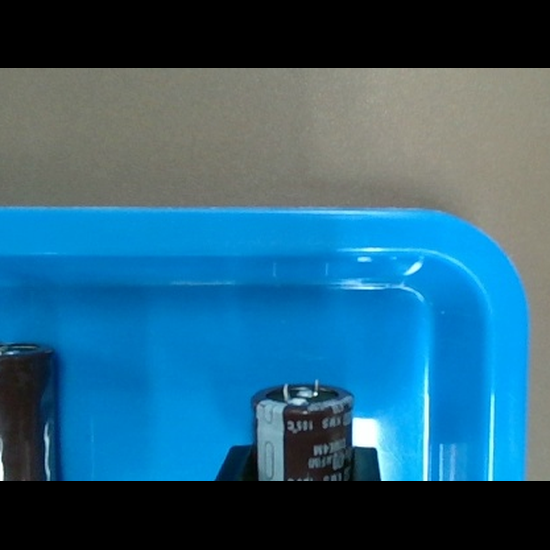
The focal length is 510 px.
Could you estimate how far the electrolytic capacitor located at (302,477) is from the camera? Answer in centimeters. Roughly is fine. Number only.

13

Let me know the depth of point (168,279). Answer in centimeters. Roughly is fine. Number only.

18

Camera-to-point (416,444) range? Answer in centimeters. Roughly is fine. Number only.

18

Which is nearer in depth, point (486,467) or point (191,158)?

point (486,467)

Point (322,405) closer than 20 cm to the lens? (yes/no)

Yes.

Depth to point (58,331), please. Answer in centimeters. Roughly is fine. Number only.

19

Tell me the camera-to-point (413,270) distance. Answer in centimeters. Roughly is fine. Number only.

17

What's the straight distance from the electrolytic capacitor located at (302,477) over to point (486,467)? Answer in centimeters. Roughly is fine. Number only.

6

